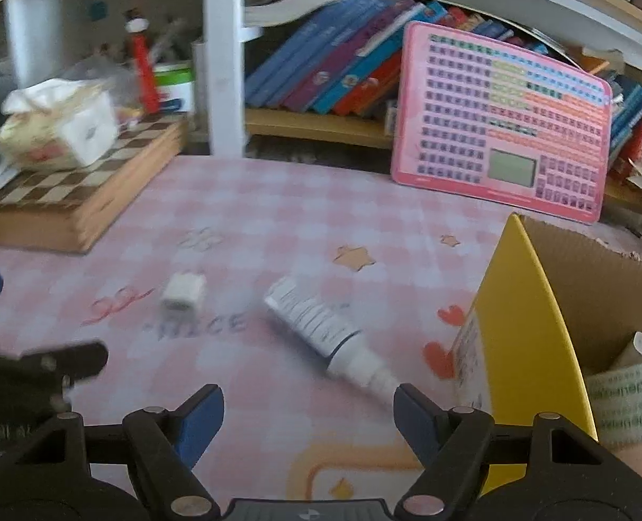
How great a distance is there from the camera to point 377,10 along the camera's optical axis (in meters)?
0.457

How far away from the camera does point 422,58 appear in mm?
439

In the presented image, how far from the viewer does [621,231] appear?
0.482m

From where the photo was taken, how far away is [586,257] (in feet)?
0.682

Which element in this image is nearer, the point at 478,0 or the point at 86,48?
the point at 478,0

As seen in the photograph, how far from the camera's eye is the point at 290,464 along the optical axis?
20.1 cm

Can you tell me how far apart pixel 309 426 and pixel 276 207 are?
0.817ft

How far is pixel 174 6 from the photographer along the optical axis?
618 mm

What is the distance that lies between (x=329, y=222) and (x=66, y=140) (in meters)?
0.289

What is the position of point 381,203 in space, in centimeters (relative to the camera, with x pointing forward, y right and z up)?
(44.1, 6.9, 6.5)

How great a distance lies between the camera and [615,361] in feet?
0.833

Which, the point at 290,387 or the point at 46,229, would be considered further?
the point at 46,229

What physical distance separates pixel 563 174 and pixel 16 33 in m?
0.904

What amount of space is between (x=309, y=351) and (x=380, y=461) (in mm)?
92

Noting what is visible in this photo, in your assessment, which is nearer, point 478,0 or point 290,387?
point 290,387

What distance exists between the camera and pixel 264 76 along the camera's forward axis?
526mm

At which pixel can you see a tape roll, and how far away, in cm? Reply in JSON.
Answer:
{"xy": [638, 405], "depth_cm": 15.8}

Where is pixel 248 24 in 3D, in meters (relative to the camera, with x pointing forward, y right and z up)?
(0.434, -0.088, 0.304)
